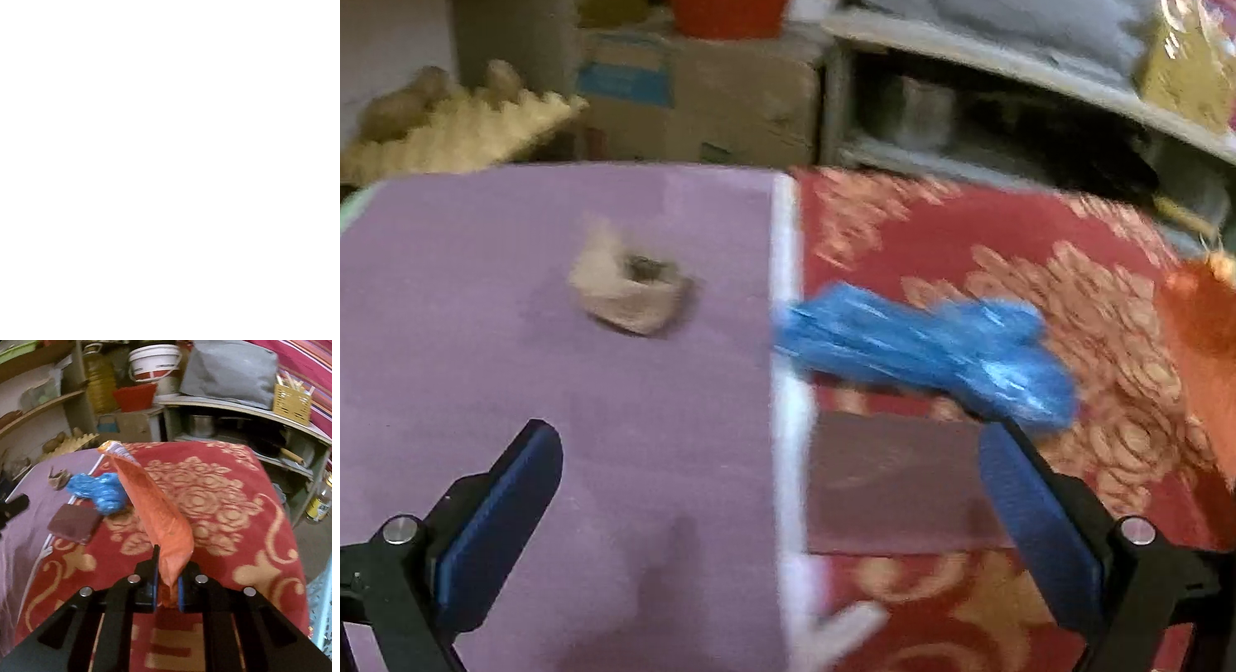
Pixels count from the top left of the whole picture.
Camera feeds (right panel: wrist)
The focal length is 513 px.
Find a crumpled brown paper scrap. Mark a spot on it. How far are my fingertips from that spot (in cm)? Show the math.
Where the fingertips would meet: at (767, 414), depth: about 13.1 cm
Crumpled brown paper scrap: at (631, 285), depth: about 22.2 cm
Ahead = object depth - fingertip depth = 22.2 - 13.1 = 9.1 cm
Right of the fingertips: about -6.0 cm
Down from the fingertips: about -3.3 cm
Straight-line distance = sqrt(ahead^2 + right^2 + down^2) = sqrt(9.1^2 + (-6.0)^2 + (-3.3)^2) = 11.4 cm
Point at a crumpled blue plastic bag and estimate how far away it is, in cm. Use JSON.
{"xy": [934, 347], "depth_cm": 20.8}
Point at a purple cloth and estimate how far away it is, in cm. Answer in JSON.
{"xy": [436, 334], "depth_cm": 22.6}
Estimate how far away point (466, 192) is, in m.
0.33
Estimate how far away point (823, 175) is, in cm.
35.2
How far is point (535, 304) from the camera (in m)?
0.25
